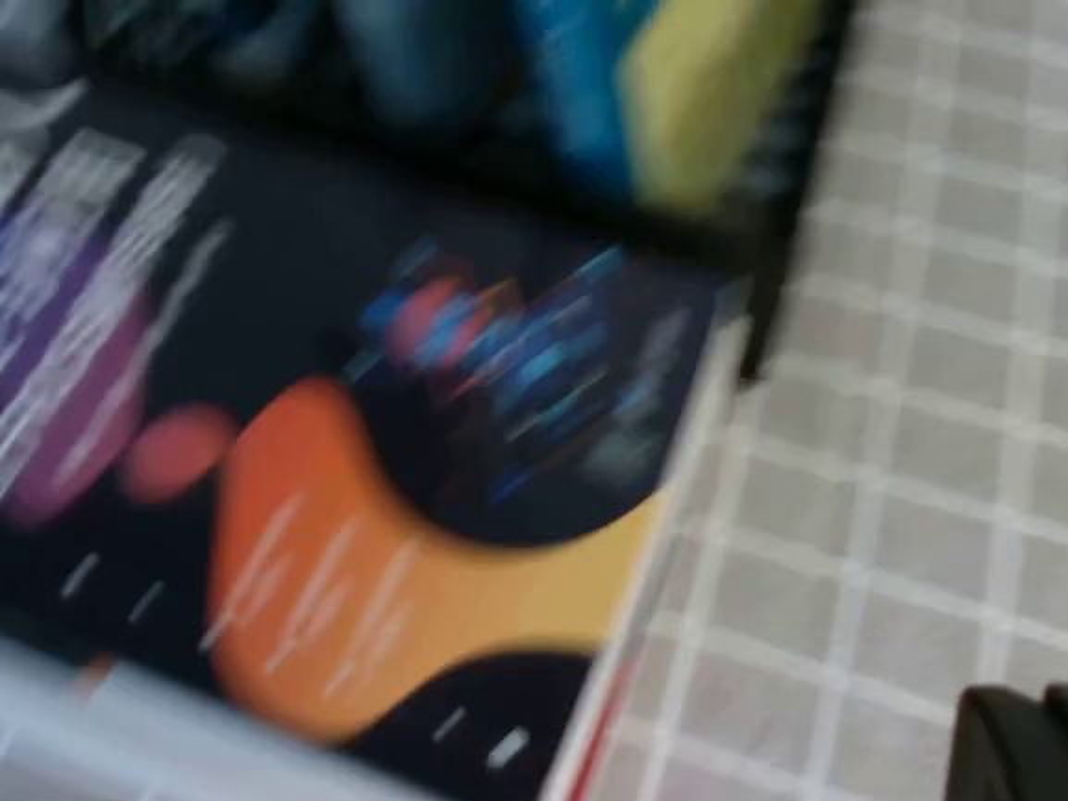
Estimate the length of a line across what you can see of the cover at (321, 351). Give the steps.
Actual span ≈ 16.0 cm
Endpoints: (206, 692), (384, 167)
Apparent span = √((384 - 206)² + (692 - 167)²) = 554 px
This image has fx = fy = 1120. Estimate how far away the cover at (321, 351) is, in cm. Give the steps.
Depth = focal length · actual span / apparent span = 1120 · 16.0 / 554 = 32.3 cm
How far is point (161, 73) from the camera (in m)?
0.369
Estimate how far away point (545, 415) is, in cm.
30.3
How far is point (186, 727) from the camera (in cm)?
28.9
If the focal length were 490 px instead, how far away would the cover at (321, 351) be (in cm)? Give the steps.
Depth = focal length · actual span / apparent span = 490 · 16.0 / 554 = 14.2 cm
